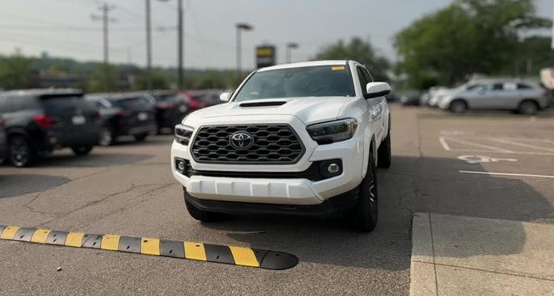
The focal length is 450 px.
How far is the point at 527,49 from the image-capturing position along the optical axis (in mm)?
42659

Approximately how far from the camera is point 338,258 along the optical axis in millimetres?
4119

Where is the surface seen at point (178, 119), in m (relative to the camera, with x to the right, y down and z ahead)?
(-3.82, -1.12, 17.68)

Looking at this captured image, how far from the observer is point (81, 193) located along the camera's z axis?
6.99m

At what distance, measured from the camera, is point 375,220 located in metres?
4.72

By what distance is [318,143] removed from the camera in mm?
4043

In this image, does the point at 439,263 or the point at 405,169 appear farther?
the point at 405,169

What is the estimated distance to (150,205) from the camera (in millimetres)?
6068

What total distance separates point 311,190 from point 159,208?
2.72 metres

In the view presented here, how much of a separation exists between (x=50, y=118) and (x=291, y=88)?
21.9 ft

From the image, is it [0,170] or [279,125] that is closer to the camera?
[279,125]

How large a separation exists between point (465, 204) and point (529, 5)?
136 ft

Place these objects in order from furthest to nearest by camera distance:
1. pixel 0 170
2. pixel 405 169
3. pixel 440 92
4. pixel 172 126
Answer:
1. pixel 440 92
2. pixel 172 126
3. pixel 0 170
4. pixel 405 169

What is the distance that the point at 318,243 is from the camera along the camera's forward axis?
4472 millimetres

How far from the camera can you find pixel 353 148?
406 cm

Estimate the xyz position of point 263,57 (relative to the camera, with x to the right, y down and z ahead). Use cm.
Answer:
(-119, -824, 4108)

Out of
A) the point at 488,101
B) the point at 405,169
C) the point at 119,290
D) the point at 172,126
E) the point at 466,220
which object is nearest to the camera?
the point at 119,290

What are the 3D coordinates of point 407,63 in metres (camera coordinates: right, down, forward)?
(13.72, -8.94, 47.51)

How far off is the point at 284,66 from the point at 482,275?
3.65 m

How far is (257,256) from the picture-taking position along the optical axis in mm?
4193

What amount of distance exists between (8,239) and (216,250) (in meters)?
2.36

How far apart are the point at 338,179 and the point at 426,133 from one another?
36.7ft

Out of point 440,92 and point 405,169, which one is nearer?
point 405,169
